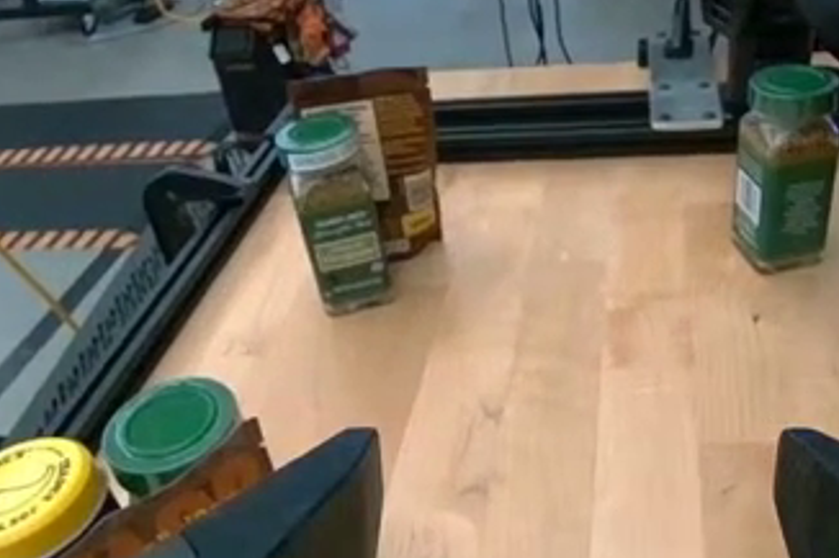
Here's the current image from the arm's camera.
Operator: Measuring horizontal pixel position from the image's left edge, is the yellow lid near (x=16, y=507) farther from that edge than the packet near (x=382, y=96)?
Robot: no
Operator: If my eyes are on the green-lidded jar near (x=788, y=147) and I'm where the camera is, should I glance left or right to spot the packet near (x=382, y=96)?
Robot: left
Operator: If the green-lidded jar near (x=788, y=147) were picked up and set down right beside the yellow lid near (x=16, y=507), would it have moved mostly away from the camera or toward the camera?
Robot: toward the camera
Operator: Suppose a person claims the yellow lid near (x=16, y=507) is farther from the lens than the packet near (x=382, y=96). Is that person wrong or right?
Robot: wrong
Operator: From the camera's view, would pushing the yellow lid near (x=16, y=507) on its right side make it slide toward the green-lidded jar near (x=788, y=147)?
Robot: no
